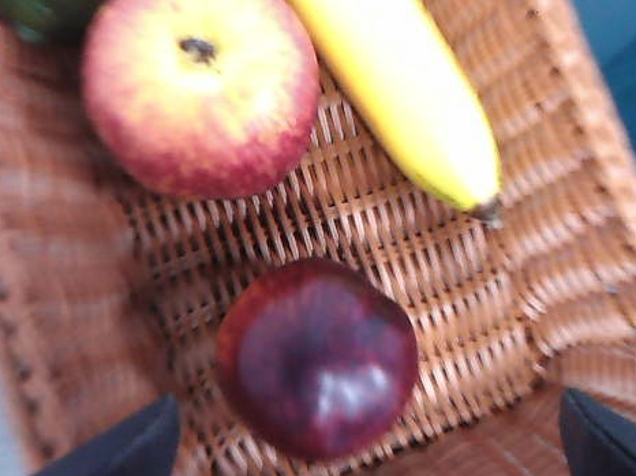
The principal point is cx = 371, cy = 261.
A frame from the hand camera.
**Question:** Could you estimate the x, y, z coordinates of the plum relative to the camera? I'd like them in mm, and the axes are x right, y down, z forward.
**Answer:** [-15, 27, 171]

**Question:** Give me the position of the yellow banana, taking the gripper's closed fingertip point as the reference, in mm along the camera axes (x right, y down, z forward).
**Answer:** [3, -99, 85]

